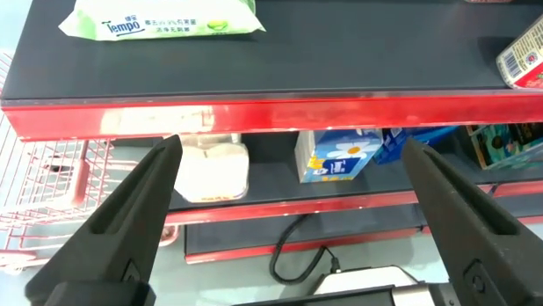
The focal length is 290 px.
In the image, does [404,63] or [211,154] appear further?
[211,154]

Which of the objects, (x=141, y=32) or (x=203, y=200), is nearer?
(x=141, y=32)

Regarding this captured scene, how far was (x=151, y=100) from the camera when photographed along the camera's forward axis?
0.306 meters

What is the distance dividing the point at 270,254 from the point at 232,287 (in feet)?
0.601

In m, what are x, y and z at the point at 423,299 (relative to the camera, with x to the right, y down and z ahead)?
(0.184, 0.179, 0.344)

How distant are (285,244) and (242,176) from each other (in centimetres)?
50.9

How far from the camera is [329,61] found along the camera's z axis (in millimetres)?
340

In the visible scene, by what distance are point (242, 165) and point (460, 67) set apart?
0.399 metres

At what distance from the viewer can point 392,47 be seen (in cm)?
35.5

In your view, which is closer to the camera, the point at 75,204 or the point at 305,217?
the point at 75,204

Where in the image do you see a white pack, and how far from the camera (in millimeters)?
(211, 168), 581 millimeters

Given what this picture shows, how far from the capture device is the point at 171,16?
1.006 ft

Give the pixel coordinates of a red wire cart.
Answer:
[44,190]

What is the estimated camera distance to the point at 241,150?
1.895 ft

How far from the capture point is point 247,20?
0.314 m

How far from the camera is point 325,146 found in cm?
55.4

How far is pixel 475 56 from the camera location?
14.06 inches

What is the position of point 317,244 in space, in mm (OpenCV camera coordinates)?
(168, 334, 1046)

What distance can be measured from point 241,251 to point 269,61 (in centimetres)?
82.6
